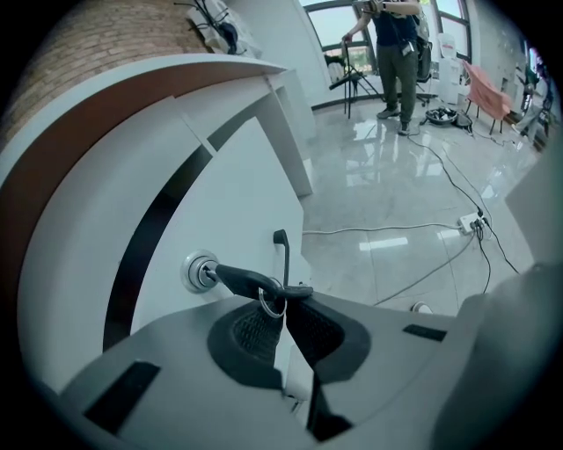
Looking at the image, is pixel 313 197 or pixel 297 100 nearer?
pixel 313 197

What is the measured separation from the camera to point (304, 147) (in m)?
0.944

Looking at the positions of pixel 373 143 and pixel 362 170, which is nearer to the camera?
pixel 362 170

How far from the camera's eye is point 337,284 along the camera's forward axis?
54.4 cm

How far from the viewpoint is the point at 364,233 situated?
61.3 cm

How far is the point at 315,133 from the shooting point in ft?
4.401

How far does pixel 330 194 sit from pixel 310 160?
1.385 feet

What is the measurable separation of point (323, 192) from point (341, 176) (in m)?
0.194

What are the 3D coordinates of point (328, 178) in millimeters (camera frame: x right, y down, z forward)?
(330, -318, 912)

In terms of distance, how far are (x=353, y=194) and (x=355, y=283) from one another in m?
0.520

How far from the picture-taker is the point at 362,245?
586 millimetres

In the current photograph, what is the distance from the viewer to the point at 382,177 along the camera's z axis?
2.423ft

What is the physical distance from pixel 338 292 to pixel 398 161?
3.284ft

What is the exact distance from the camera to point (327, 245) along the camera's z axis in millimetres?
663

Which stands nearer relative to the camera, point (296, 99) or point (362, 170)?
point (362, 170)

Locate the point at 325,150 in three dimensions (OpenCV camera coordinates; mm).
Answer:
(401, -674, 1127)

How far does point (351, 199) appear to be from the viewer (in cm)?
74.9

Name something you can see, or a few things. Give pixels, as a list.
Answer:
- dark key (237, 279)
- person (396, 54)
- round lock (198, 271)
- black handle (286, 261)
